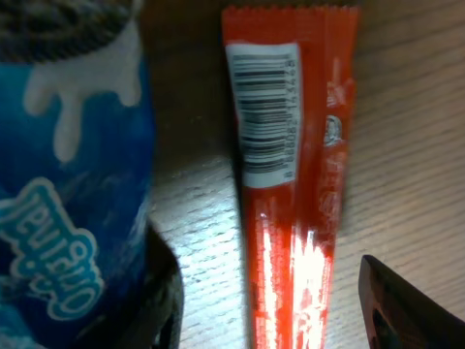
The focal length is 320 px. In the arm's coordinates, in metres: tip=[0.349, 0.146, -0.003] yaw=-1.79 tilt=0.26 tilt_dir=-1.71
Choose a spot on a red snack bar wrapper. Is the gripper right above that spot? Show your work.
Red snack bar wrapper: pixel (289, 44)
Spot straight below the gripper: (260, 285)
Error right in the picture ≈ 0.006 m
Error up in the picture ≈ 0.069 m
Picture right, in the arm's axes = (cos(yaw), sin(yaw)) = (cos(-1.79), sin(-1.79)) = (-0.217, -0.976)
Picture up, in the arm's axes = (-sin(yaw), cos(yaw)) = (0.976, -0.217)
Move = error right × picture right + error up × picture up = 0.006 × (-0.217, -0.976) + 0.069 × (0.976, -0.217) = (0.066, -0.021) m
Goal = tip + move = (0.349, 0.146) + (0.066, -0.021) = (0.415, 0.125) m
Length of the move = √(0.066² + (-0.021)²) = 0.069 m
Lined up (within 0.02 m)? 0.069 ≥ 0.02, so no
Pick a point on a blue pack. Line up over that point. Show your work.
Blue pack: pixel (54, 124)
Spot straight below the gripper: (260, 285)
Error right in the picture ≈ -0.034 m
Error up in the picture ≈ 0.060 m
Picture right, in the arm's axes = (cos(yaw), sin(yaw)) = (cos(-1.79), sin(-1.79)) = (-0.217, -0.976)
Picture up, in the arm's axes = (-sin(yaw), cos(yaw)) = (0.976, -0.217)
Move = error right × picture right + error up × picture up = -0.034 × (-0.217, -0.976) + 0.060 × (0.976, -0.217) = (0.066, 0.020) m
Goal = tip + move = (0.349, 0.146) + (0.066, 0.020) = (0.415, 0.166) m
Length of the move = √(0.066² + 0.020²) = 0.069 m
Lined up already (within 0.02 m)? 0.069 ≥ 0.02, so no
